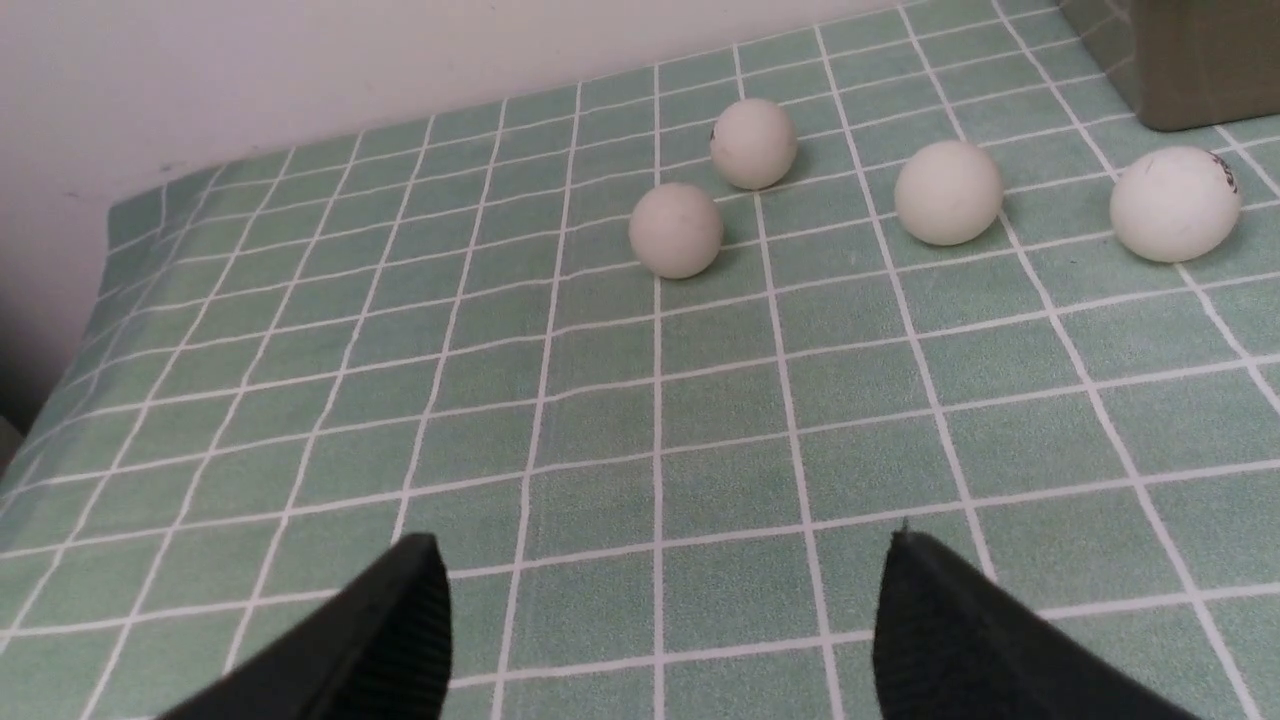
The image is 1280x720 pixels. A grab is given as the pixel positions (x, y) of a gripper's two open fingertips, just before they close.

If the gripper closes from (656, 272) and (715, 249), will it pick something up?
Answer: No

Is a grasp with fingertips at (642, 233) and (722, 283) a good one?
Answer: Yes

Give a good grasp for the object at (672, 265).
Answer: [[589, 256], [783, 242]]

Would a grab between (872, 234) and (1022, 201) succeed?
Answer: Yes

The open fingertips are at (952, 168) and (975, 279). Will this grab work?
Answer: Yes

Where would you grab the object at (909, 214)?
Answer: [[871, 205], [1032, 233]]

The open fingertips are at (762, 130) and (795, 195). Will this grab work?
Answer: Yes

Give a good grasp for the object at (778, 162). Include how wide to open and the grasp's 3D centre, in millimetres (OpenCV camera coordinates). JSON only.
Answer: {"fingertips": [[676, 187], [840, 148]], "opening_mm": 77, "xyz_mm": [53, -95, 421]}

